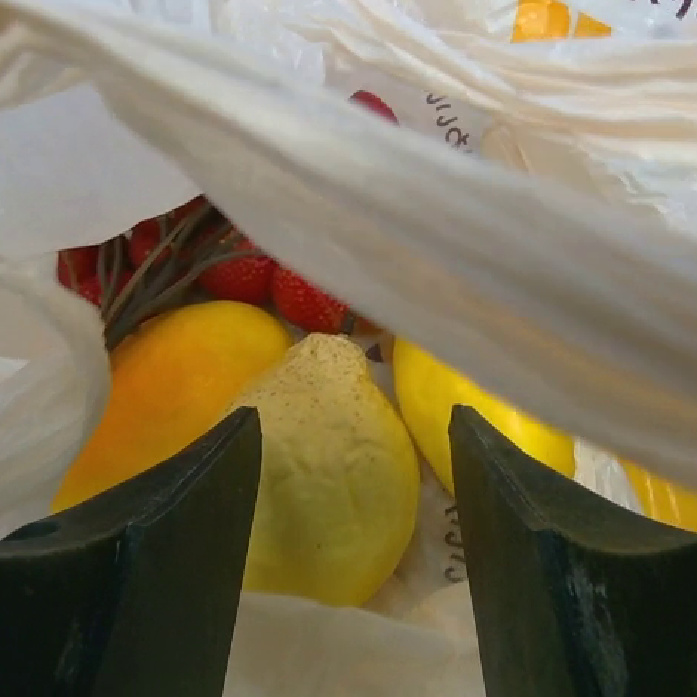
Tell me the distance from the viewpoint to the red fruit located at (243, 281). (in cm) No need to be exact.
22

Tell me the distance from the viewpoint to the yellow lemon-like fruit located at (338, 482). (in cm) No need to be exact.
16

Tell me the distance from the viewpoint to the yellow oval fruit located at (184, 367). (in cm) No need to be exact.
19

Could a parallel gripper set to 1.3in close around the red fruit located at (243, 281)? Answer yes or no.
Yes.

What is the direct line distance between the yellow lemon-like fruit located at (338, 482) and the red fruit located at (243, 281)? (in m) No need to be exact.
0.09

